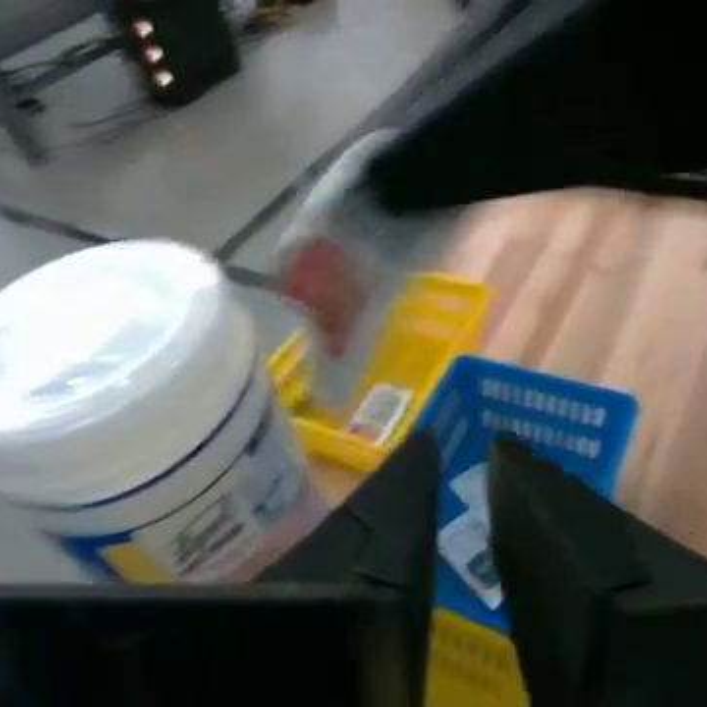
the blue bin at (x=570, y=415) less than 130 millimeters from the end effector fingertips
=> no
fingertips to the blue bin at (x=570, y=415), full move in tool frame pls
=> 84 millimeters right, 105 millimeters down and 249 millimeters forward
